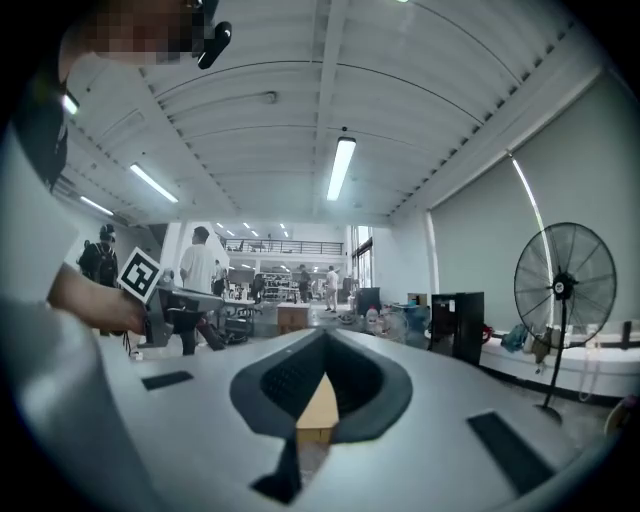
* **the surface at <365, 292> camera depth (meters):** 3.68
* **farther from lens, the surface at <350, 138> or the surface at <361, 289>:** surface at <361, 289>
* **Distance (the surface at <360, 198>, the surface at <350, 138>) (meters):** 1.75
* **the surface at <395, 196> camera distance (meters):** 2.86
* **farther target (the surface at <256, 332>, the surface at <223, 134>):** surface at <256, 332>
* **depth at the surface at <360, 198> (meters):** 3.02
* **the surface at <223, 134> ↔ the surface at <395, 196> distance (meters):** 3.17
